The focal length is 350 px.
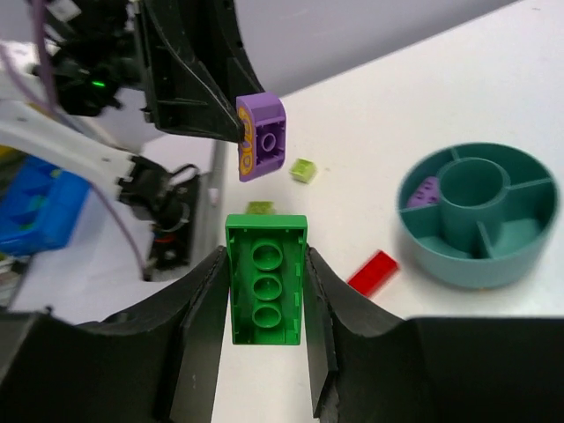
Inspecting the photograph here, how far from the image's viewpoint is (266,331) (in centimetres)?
15.6

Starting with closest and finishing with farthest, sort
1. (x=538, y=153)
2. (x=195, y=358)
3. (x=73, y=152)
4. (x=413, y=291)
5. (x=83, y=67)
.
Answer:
(x=195, y=358) → (x=83, y=67) → (x=413, y=291) → (x=538, y=153) → (x=73, y=152)

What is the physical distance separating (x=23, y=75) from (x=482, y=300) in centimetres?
55.7

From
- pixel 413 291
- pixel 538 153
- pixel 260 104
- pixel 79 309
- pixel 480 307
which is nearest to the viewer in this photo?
pixel 260 104

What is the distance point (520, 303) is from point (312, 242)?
0.266 metres

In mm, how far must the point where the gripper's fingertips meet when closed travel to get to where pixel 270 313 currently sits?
26

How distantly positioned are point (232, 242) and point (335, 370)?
0.268ft

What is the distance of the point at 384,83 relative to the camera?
648 mm

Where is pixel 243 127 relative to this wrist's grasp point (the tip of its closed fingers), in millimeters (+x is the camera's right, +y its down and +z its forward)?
(-21, -80, 94)

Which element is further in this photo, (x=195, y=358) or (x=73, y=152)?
(x=73, y=152)

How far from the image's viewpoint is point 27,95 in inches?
15.39

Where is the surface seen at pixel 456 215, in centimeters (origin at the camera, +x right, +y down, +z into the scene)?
(17.4, -0.1, 34.1)

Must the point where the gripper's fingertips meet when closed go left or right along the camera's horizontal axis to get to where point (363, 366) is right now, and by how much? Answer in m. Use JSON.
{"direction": "right", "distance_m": 0.019}

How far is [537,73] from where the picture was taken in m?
0.517

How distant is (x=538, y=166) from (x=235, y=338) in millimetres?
353

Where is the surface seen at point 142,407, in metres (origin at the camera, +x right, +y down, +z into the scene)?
(-0.025, 0.034, 0.061)

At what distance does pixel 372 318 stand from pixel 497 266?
31.1 cm

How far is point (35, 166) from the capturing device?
3.118ft

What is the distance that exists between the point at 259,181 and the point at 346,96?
0.240 m

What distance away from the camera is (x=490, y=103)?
52.3 cm

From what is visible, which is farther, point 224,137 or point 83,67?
point 83,67

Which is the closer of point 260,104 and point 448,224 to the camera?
point 260,104

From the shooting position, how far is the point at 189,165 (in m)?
0.720

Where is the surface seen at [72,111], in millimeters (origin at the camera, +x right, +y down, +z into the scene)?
(-231, -116, 377)

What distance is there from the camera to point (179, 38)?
246mm

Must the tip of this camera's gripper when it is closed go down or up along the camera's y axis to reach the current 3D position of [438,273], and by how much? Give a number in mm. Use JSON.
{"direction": "down", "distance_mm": 47}

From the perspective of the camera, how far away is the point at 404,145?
54.8 centimetres
